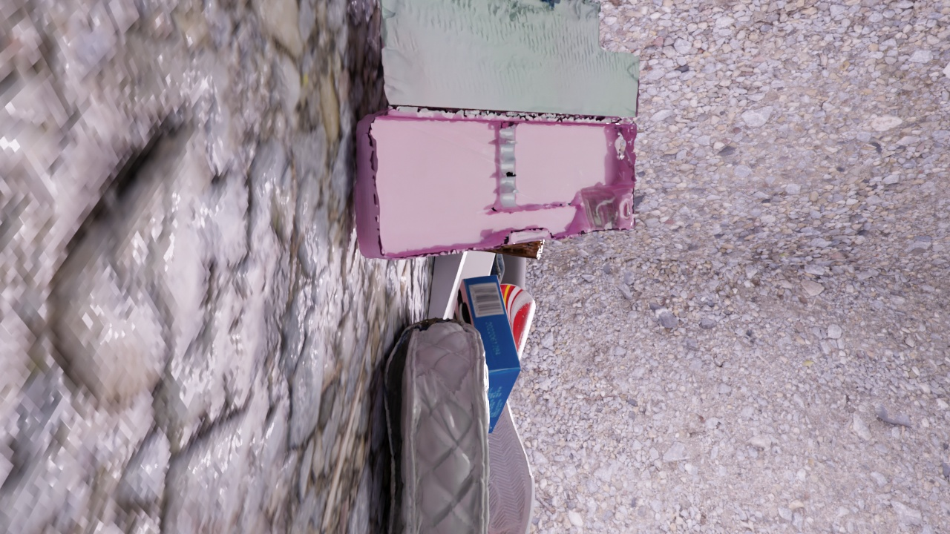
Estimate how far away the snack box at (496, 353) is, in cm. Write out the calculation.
Opposite edges: (464, 280), (498, 421)
Actual size: about 12.7 cm
Size in pixels = sqrt((498 - 464)^2 + (421 - 280)^2) = 145 px
Focal length: about 680 px
Distance from the camera = focal length * actual size / size in pixels = 680 * 12.7 / 145 = 59.6 cm
